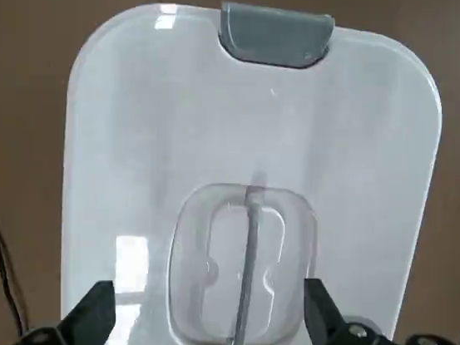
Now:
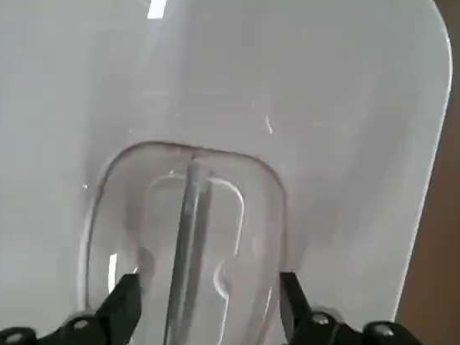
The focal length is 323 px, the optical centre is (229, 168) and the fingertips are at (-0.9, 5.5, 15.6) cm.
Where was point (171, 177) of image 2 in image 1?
[229, 207]
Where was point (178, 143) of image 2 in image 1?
[235, 183]
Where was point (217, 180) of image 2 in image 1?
[266, 209]
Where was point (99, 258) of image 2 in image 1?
[177, 269]
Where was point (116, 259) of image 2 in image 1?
[190, 270]
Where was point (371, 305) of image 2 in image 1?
[379, 301]
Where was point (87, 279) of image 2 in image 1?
[169, 285]
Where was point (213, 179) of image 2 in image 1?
[263, 208]
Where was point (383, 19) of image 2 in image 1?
[387, 87]
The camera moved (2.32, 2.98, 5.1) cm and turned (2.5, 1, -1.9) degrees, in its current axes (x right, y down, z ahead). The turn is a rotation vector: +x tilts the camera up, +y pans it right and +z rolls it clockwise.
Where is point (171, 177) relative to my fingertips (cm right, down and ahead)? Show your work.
In image 1: (229, 207)
Lens distortion: small
Without the rotation = (229, 207) rotated by (-2.5, -1, 1.9) degrees = (222, 221)
Parallax in x = 222 - 171 = 51 px
Pixels from centre = 222 - 229 = -7 px
Depth = (focal length · move right - pixels from centre · move ahead) / parallax = (323 · 2.32 - (-7) · 5.1) / 51 = (749.36 - (-35.7)) / 51 = 785.06 / 51 = 15.4 cm
Right of the camera = (x - centre x) · depth / focal length = (171 - 229) · 15.4 / 323 = -2.8 cm
Down from the camera = (y - centre y) · depth / focal length = (177 - 168) · 15.4 / 323 = 0.4 cm
From the fingertips = (right, down, depth) - fingertips = (-2.8, 0.4, 15.4) - (-0.9, 5.5, 15.6) = (-1.9, -5.1, -0.2) cm
Between the fingers? no
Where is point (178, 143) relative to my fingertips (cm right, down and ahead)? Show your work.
In image 1: (235, 183)
Lens distortion: small
Without the rotation = (235, 183) rotated by (-2.5, -1, 1.9) degrees = (229, 197)
Parallax in y = 197 - 143 = 54 px
Pixels from centre = 197 - 168 = 29 px
Depth = (focal length · move down - pixels from centre · move ahead) / parallax = (323 · 2.98 - 29 · 5.1) / 54 = (962.54 - 147.9) / 54 = 814.64 / 54 = 15.1 cm
Right of the camera = (x - centre x) · depth / focal length = (178 - 229) · 15.1 / 323 = -2.4 cm
Down from the camera = (y - centre y) · depth / focal length = (143 - 168) · 15.1 / 323 = -1.2 cm
From the fingertips = (right, down, depth) - fingertips = (-2.4, -1.2, 15.1) - (-0.9, 5.5, 15.6) = (-1.5, -6.7, -0.5) cm
Between the fingers? no
